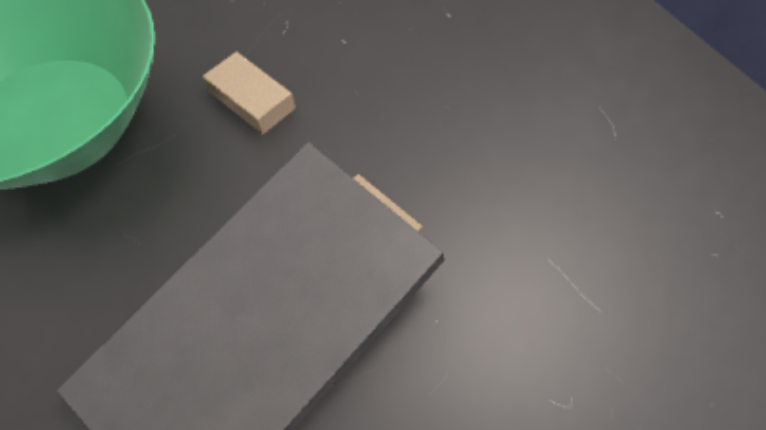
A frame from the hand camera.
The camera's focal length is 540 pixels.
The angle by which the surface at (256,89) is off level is 0°.
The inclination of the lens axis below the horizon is 61°.
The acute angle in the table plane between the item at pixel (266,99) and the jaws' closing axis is 41°.
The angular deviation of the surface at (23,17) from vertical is 36°.
